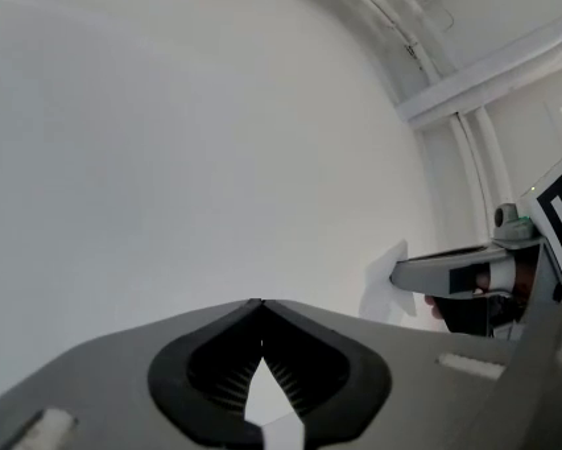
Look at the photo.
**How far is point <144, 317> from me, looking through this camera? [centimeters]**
28.8 centimeters

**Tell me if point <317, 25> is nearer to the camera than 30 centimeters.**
No

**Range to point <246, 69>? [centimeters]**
47.3 centimeters

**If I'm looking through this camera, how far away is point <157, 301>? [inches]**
12.0 inches

